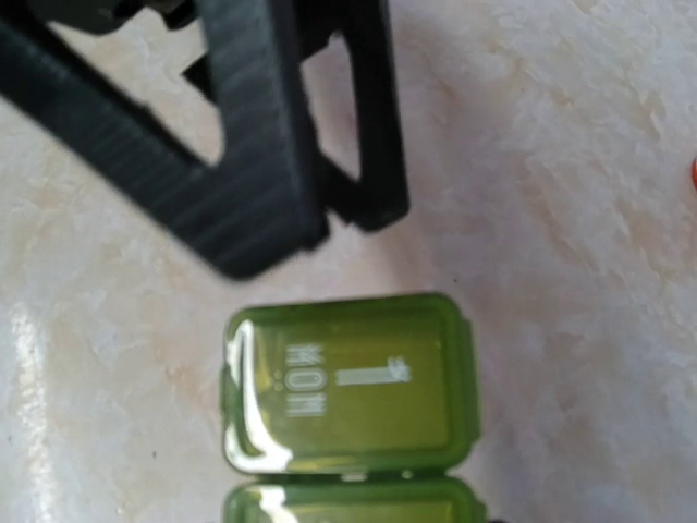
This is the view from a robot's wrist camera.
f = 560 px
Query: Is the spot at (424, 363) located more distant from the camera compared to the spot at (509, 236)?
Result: No.
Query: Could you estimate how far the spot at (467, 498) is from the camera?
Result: Close to 78 mm.
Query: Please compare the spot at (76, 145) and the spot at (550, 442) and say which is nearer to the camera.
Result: Closer: the spot at (76, 145)
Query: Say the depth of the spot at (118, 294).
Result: Somewhere near 243 mm.
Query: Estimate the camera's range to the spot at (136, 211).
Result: The spot at (136, 211) sits about 264 mm away.
